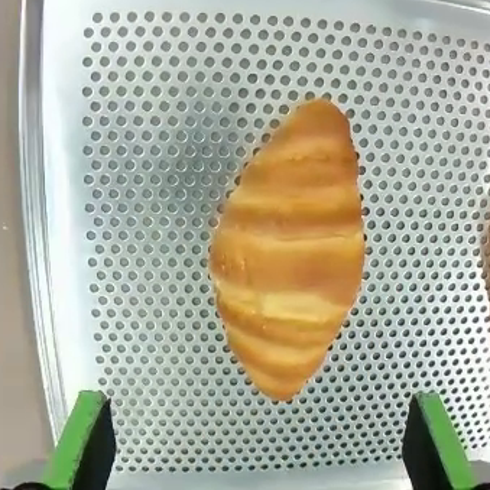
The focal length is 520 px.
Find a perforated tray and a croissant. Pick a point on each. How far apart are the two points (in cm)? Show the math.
Perforated tray: pixel (57, 190), depth: about 24.1 cm
Croissant: pixel (289, 249), depth: about 21.6 cm
Offset across the image: about 11.4 cm
Depth offset = 24.1 - 21.6 = 2.5 cm
Distance = sqrt(offset across the image^2 + depth offset^2) = sqrt(11.4^2 + 2.5^2) = 11.7 cm
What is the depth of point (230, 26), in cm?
22.6
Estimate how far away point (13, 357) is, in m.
0.27
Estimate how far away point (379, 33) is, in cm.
23.4
